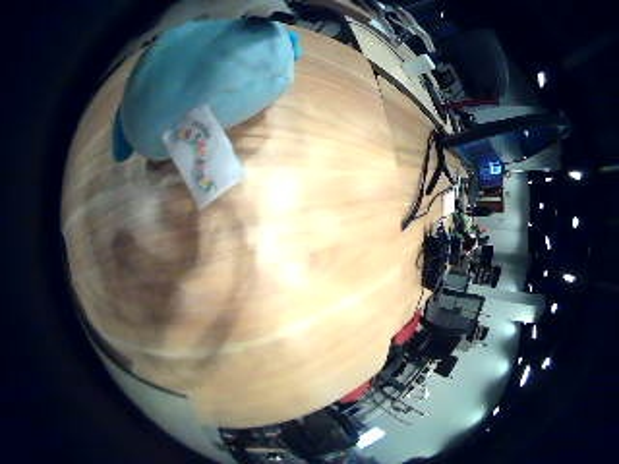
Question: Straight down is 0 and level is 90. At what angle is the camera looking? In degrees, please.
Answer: 27

